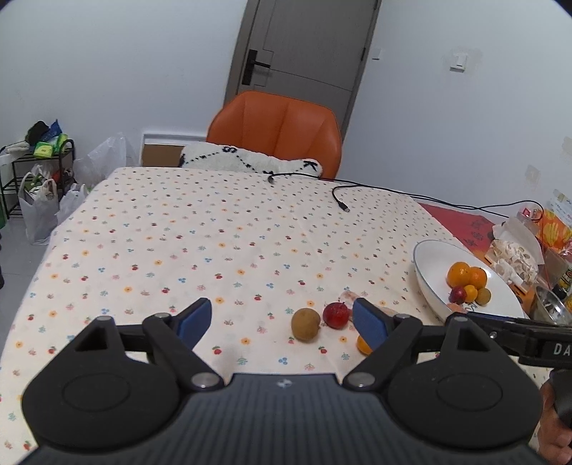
By how much does the camera's distance to the spot at (x=303, y=155) exceed its distance to the spot at (x=167, y=219)?
(a) 0.28 metres
(b) 1.26 metres
(c) 0.60 metres
(d) 0.13 metres
c

By how much does the camera's distance to the spot at (x=386, y=220) exceed its distance to the spot at (x=305, y=313)?
(a) 0.98 metres
(b) 0.50 metres
(c) 0.26 metres
(d) 0.13 metres
c

By how much does the camera's distance to the spot at (x=201, y=37) exceed its distance to the spot at (x=271, y=282)?
(a) 0.92 metres
(b) 1.69 metres
a

